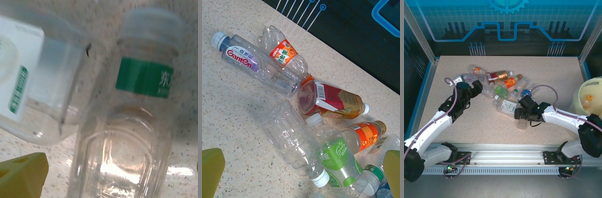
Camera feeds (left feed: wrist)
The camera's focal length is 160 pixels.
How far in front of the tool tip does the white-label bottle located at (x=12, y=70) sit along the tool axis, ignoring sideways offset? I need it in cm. Roughly 3.3 cm.
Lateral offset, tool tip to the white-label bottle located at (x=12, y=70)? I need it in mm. Roughly 71 mm left for the white-label bottle located at (x=12, y=70).
